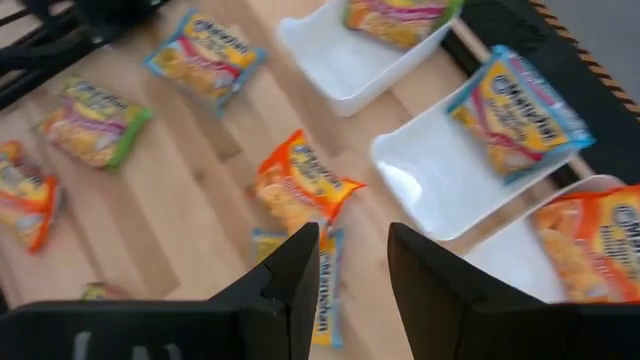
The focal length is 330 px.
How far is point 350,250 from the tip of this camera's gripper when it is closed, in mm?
329

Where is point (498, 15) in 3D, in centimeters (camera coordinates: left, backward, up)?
(-41.2, -75.7, 39.8)

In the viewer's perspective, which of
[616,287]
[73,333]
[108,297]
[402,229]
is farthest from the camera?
[108,297]

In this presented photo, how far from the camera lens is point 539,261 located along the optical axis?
1.296 feet

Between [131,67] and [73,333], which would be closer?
[73,333]

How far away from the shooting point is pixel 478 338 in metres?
0.055

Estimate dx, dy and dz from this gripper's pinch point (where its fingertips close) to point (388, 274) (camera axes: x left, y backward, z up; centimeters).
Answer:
(-7.3, -31.1, -10.1)

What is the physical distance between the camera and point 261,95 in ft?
1.576

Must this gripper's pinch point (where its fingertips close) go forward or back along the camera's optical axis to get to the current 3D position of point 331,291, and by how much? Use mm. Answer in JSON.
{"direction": "forward", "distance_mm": 288}

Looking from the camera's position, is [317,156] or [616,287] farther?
[317,156]

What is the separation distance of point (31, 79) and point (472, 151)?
681 mm

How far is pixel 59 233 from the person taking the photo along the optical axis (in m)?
0.471

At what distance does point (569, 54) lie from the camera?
2.391 ft

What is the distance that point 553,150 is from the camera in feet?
1.126

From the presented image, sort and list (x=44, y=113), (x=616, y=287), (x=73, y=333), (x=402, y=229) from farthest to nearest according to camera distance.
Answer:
(x=44, y=113), (x=616, y=287), (x=402, y=229), (x=73, y=333)

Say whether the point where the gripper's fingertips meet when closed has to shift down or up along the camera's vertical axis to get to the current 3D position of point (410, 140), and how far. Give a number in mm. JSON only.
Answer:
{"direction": "up", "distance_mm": 76}

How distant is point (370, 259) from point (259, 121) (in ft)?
0.825

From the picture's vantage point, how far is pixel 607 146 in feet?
3.897

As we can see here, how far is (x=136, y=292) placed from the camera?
44.7cm

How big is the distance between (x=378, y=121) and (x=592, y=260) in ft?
0.960

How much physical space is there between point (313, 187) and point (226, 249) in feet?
0.514

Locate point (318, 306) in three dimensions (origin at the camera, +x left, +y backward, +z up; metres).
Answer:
(0.008, -0.392, -0.150)

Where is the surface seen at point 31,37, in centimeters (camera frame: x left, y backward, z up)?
(47.6, -51.8, 23.6)

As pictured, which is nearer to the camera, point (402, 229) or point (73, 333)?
point (73, 333)

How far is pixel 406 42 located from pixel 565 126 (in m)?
0.218

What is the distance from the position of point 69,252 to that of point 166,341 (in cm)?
56.4

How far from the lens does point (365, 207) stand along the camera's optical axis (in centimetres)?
43.8
